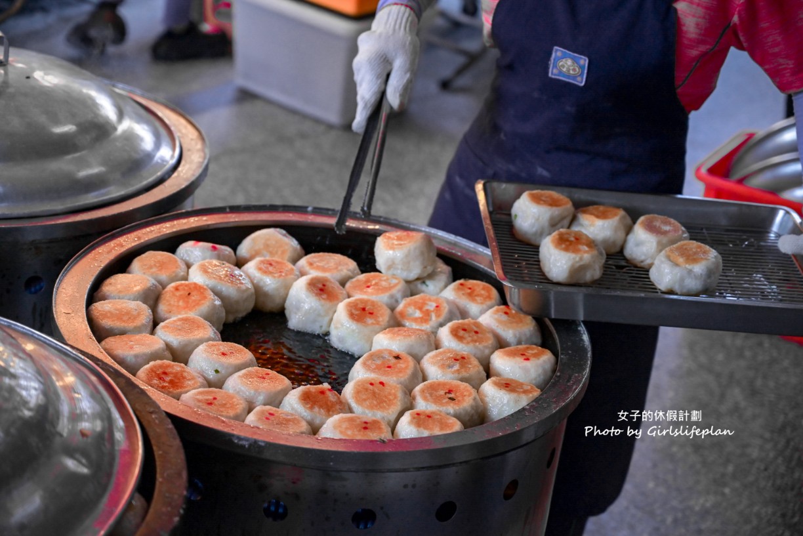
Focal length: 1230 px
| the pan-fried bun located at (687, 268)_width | 0.07 metres |
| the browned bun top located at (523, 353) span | 0.05 metres |
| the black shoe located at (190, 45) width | 0.09 metres |
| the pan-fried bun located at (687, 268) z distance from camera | 1.25 metres |
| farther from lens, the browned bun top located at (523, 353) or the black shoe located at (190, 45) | the black shoe |
